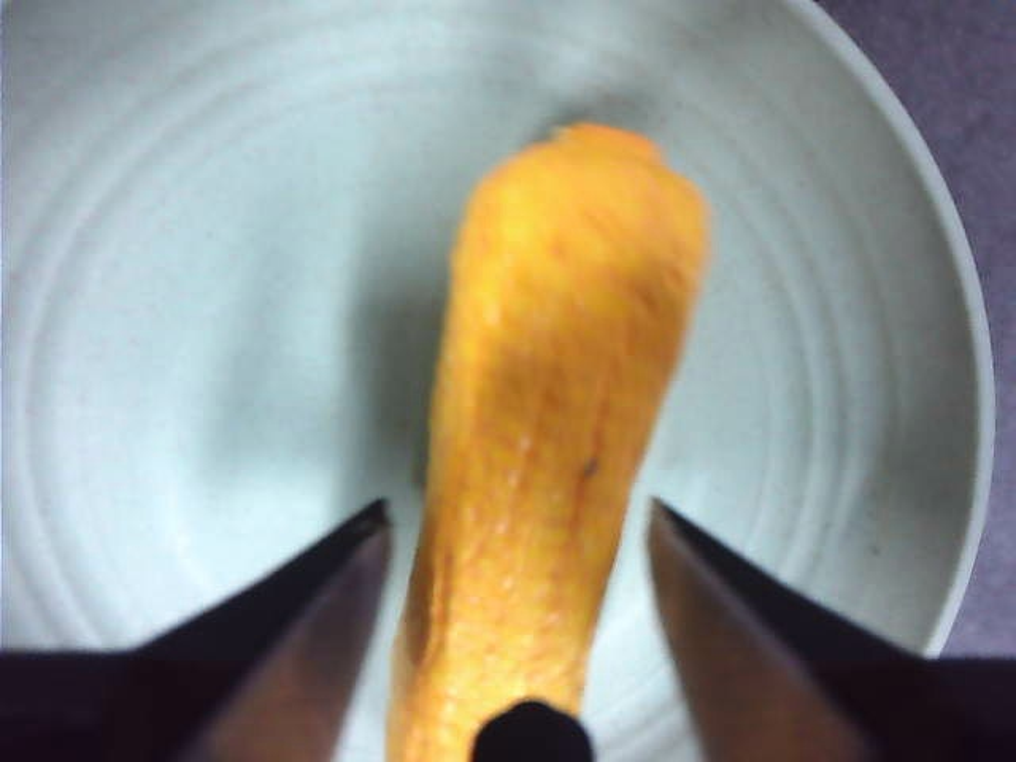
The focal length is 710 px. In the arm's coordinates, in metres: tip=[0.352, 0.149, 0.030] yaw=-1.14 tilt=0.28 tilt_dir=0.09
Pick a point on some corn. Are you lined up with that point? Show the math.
Corn: pixel (556, 446)
Where the gripper would land: (520, 517)
Error right in the picture ≈ 0.003 m
Error up in the picture ≈ 0.018 m
Picture right, in the arm's axes = (cos(yaw), sin(yaw)) = (cos(-1.14), sin(-1.14)) = (0.418, -0.909)
Picture up, in the arm's axes = (-sin(yaw), cos(yaw)) = (0.909, 0.418)
Move = error right × picture right + error up × picture up = 0.003 × (0.418, -0.909) + 0.018 × (0.909, 0.418) = (0.018, 0.005) m
New position = tip + move = (0.352, 0.149) + (0.018, 0.005) = (0.370, 0.154) m
Length of the move = √(0.018² + 0.005²) = 0.019 m
Lined up (within 0.02 m)? 0.019 < 0.02, so yes
